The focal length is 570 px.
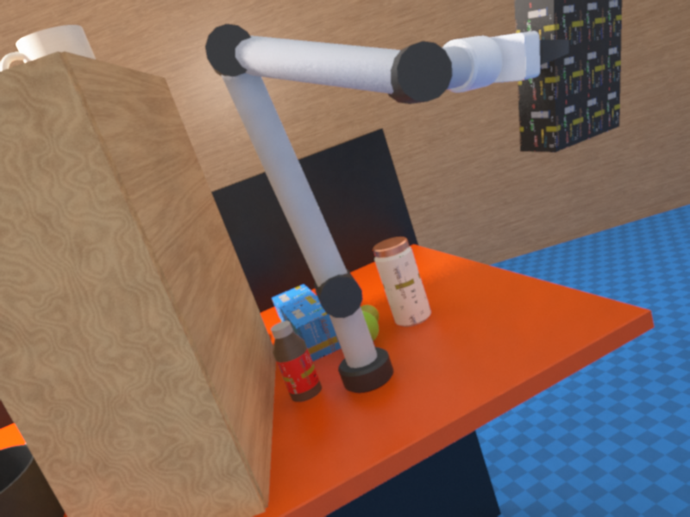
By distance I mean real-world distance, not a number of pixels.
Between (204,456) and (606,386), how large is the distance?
1.822 m

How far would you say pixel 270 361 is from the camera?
3.176 feet

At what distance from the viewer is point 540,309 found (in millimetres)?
877

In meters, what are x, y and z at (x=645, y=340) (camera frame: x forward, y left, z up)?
(2.231, -1.187, -0.325)

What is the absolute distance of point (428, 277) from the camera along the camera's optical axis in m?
1.165

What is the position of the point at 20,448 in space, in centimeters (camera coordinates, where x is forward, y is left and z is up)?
(79.6, 45.8, -26.8)

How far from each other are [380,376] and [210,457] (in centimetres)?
28.1

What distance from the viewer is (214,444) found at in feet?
2.008

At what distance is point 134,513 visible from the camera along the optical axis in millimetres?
624

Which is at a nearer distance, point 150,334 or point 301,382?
point 150,334

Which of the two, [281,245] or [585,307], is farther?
[281,245]

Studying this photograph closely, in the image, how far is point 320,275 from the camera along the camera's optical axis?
77.7cm

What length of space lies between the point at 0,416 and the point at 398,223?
3.138ft

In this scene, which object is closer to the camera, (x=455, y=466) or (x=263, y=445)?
(x=263, y=445)

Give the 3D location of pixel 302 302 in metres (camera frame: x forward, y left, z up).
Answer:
(1.062, 0.080, -0.082)

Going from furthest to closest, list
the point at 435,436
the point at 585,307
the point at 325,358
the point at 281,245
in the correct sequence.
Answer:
the point at 281,245, the point at 325,358, the point at 585,307, the point at 435,436

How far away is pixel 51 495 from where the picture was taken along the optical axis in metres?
0.754

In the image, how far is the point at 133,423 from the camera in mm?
597

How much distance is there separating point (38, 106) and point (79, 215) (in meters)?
0.104

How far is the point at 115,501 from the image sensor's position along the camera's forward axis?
61.8 cm

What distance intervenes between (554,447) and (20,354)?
1705 mm

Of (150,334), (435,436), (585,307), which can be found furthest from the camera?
(585,307)

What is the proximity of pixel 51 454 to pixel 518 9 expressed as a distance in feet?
2.577
